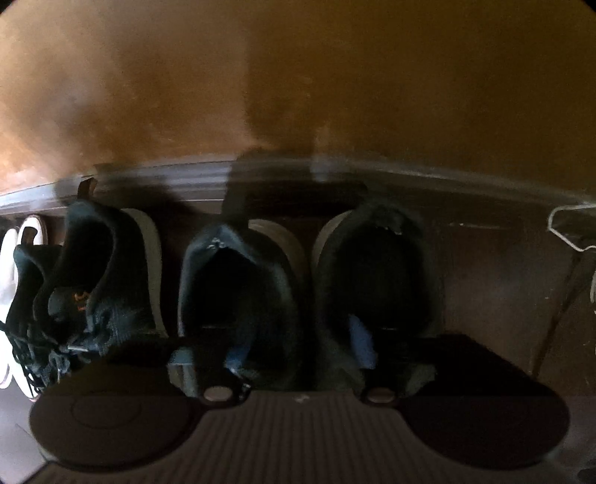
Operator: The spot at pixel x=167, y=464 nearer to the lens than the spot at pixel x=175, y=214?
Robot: Yep.
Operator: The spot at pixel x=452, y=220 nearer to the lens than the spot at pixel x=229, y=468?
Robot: Nope.
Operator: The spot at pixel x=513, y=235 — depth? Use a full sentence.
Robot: The distance between the lens and the spot at pixel x=513, y=235 is 244 mm.
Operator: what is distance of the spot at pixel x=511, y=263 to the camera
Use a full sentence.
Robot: The range from the camera to the spot at pixel x=511, y=263 is 238 mm.
